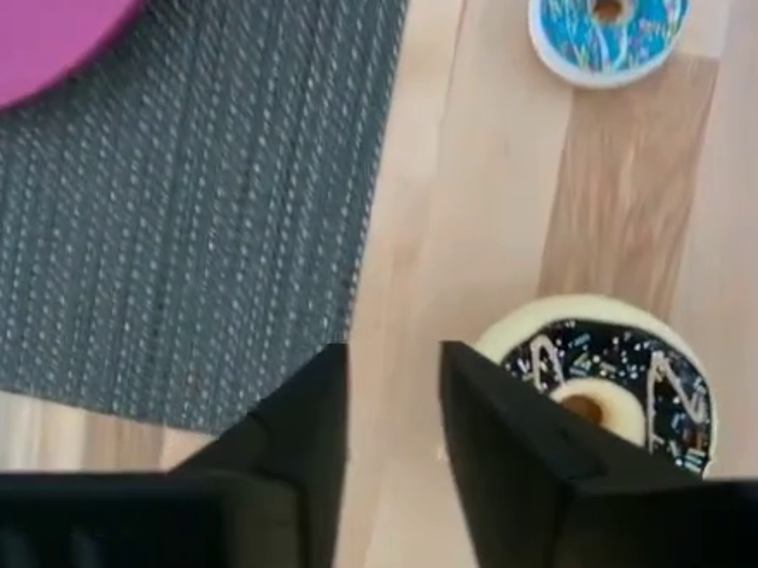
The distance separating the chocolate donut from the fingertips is 3.6 in.
